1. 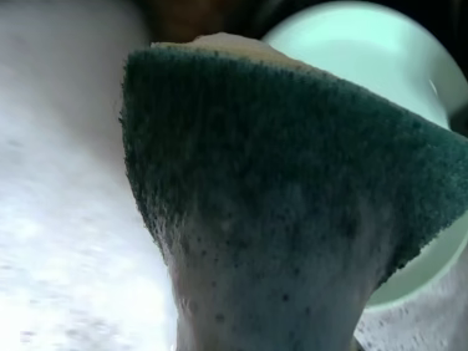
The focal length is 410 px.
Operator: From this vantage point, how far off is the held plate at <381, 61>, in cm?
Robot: Roughly 26.3 centimeters from the viewpoint.
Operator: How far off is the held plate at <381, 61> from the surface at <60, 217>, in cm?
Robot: The distance is about 21.4 centimeters.
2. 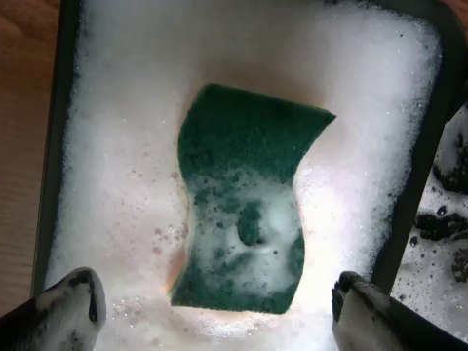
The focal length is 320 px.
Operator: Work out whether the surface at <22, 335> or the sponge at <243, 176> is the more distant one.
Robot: The sponge at <243, 176> is further away.
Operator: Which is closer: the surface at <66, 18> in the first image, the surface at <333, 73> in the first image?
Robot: The surface at <66, 18> in the first image, by the look of it.
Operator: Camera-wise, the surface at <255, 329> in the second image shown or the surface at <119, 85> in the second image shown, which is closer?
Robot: The surface at <119, 85> in the second image shown, it seems.
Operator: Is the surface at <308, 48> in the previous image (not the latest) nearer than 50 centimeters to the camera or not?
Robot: Yes.
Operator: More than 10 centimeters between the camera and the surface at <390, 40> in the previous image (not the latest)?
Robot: Yes.
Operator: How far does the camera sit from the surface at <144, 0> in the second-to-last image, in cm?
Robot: Close to 20.2 centimeters.
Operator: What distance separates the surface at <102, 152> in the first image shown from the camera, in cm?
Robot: Approximately 20.6 centimeters.
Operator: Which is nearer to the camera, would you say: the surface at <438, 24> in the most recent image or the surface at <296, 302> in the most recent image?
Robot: The surface at <438, 24> in the most recent image is in front.
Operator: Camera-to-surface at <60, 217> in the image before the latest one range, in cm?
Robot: 20.4 centimeters, roughly.
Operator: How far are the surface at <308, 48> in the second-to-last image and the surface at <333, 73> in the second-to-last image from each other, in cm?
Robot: It's about 2.2 centimeters.
